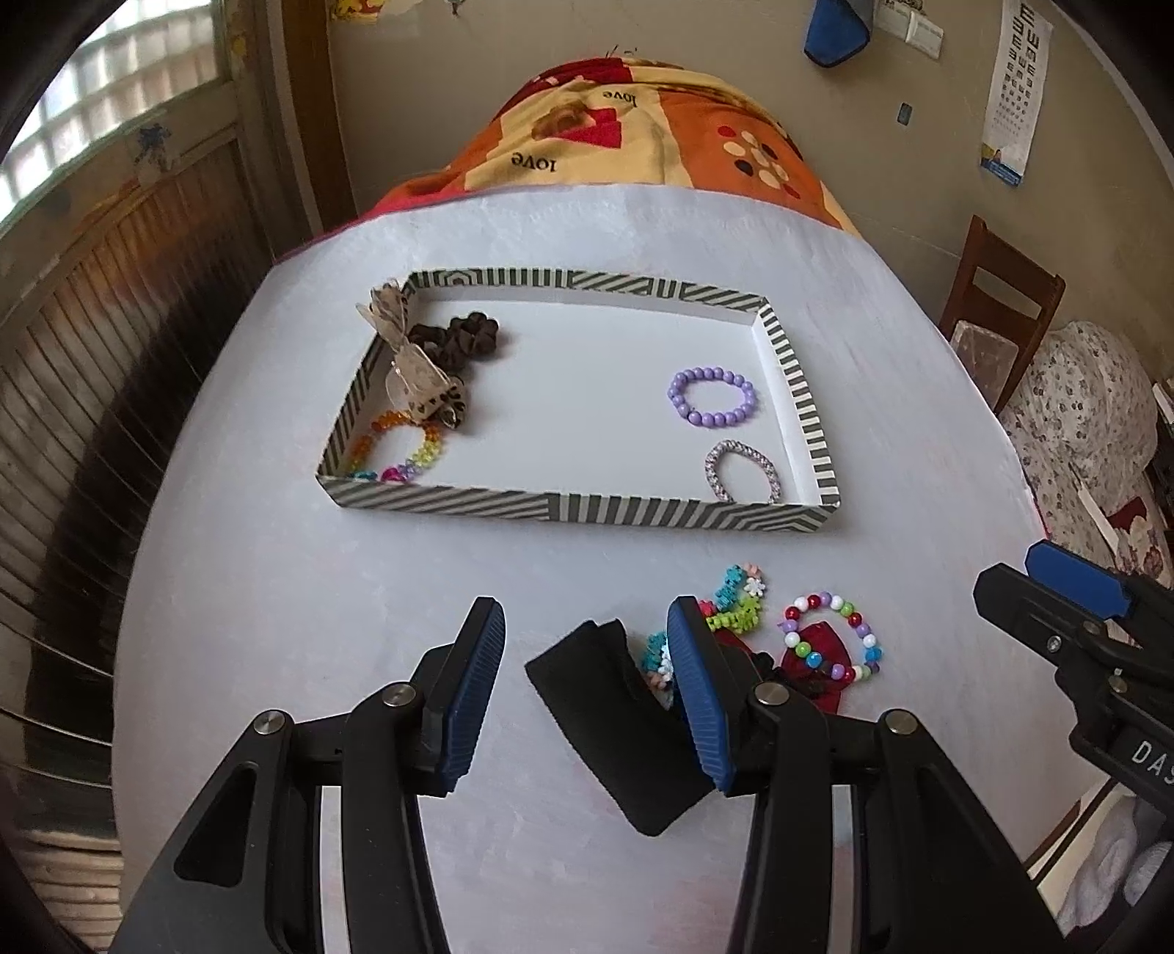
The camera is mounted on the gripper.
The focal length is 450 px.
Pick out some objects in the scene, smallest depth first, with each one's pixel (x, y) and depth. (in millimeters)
- colorful bead bracelet: [793, 613], 244 mm
- colorful bead bracelet: [735, 606], 251 mm
- striped cardboard box: [346, 492], 252 mm
- colorful bead bracelet: [425, 455], 291 mm
- dark brown scrunchie: [450, 348], 325 mm
- purple bead bracelet: [681, 380], 337 mm
- orange patterned blanket: [607, 120], 470 mm

